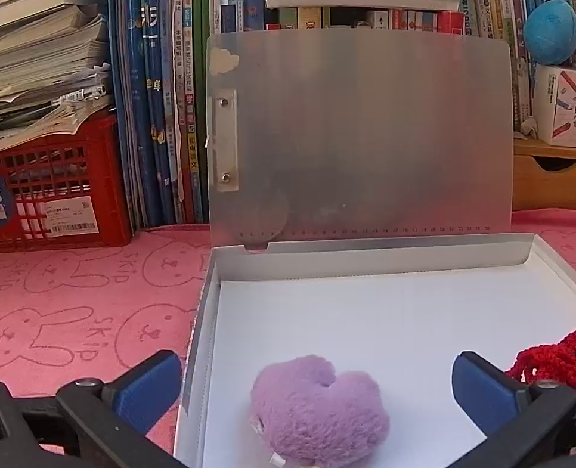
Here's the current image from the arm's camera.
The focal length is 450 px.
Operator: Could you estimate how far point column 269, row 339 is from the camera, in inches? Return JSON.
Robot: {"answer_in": 12.2}
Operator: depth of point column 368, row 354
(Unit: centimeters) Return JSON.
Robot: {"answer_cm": 29.4}
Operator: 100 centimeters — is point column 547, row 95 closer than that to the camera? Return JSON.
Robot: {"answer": true}
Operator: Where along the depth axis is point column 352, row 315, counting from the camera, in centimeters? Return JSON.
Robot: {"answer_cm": 33.4}
